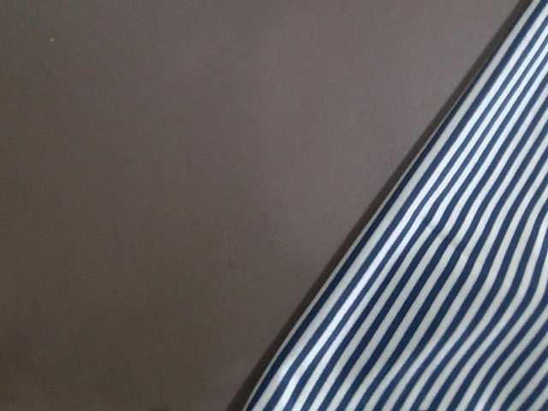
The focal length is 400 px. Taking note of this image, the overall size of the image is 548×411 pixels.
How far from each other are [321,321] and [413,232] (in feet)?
0.178

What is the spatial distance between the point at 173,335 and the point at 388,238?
0.096 m

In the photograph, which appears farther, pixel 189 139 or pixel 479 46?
pixel 479 46

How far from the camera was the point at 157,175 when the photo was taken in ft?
0.533

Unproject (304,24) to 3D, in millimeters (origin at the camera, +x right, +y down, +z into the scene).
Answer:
(13, -81, 177)

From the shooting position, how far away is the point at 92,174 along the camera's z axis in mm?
159

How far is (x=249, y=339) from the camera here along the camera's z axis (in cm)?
16.0

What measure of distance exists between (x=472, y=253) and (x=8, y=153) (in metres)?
0.193

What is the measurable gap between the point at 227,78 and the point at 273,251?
76 millimetres

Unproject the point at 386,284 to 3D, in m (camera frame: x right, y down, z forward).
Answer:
(0.046, 0.032, 0.165)

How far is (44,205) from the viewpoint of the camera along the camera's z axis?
156 millimetres

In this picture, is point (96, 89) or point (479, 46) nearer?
point (96, 89)

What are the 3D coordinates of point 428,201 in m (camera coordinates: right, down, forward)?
(0.066, -0.003, 0.171)

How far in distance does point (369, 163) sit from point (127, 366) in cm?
12.9

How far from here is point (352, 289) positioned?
0.164 m

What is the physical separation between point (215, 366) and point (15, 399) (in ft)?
0.244

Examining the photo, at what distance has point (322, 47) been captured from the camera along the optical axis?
0.580 ft

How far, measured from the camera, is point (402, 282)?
0.166 m

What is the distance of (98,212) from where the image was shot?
0.158m

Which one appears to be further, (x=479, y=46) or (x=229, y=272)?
(x=479, y=46)

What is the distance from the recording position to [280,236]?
0.544 feet
